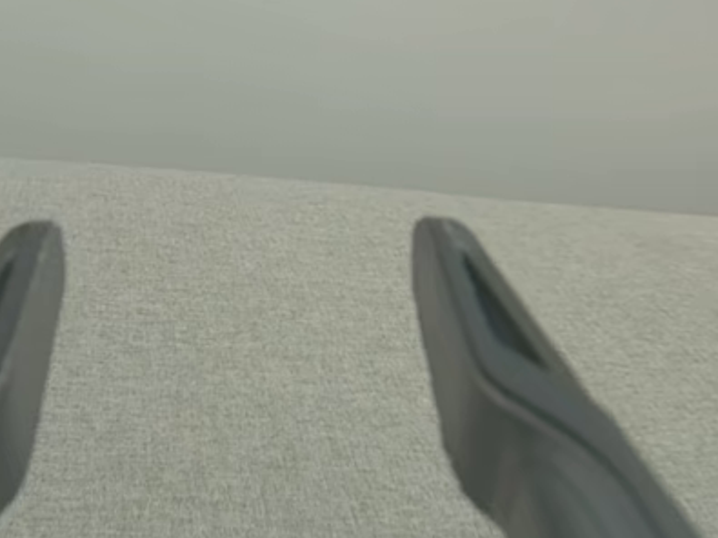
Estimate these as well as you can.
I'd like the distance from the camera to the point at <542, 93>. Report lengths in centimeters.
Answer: The point at <542, 93> sits about 71.9 cm away.
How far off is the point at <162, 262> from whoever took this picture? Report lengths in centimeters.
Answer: The point at <162, 262> sits about 36.7 cm away.
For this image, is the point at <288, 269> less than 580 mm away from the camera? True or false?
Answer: True
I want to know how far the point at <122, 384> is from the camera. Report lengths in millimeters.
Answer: Maybe 299 mm.
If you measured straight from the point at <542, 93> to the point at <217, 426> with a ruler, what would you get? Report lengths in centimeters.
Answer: They're about 50.2 cm apart.
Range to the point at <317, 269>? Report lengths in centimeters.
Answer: 39.2 cm.
